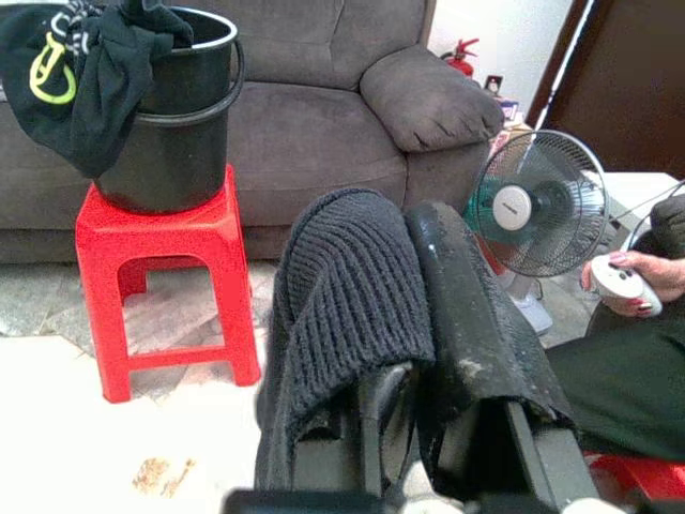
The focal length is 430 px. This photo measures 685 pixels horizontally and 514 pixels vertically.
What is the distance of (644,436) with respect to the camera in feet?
1.65

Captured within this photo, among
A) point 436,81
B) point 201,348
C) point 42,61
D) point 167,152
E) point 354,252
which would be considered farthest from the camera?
point 436,81

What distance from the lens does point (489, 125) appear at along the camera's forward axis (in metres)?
1.03

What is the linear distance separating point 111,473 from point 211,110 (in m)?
0.70

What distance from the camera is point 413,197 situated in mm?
1141

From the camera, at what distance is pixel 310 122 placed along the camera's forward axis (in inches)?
43.27

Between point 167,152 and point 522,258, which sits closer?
point 167,152

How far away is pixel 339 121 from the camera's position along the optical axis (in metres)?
1.14

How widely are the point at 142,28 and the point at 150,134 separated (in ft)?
0.45

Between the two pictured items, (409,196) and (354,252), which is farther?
(409,196)

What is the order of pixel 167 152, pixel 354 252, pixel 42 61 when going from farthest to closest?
1. pixel 167 152
2. pixel 42 61
3. pixel 354 252

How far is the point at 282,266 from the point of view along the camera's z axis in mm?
81

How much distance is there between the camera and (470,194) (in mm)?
1172

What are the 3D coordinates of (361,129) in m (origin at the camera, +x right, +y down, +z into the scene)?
(0.046, -0.312, 1.125)

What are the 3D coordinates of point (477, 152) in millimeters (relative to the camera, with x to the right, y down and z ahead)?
(334, -242, 1081)

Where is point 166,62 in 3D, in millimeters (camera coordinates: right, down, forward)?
(-227, -240, 556)

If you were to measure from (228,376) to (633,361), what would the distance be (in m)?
0.80

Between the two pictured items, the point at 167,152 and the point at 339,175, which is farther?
the point at 339,175

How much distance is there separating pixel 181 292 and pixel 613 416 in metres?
1.03

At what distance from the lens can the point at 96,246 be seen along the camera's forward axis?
28.27 inches

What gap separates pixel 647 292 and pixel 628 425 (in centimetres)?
20.7

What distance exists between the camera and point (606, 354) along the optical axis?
53.8 cm

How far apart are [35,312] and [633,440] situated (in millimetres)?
1271
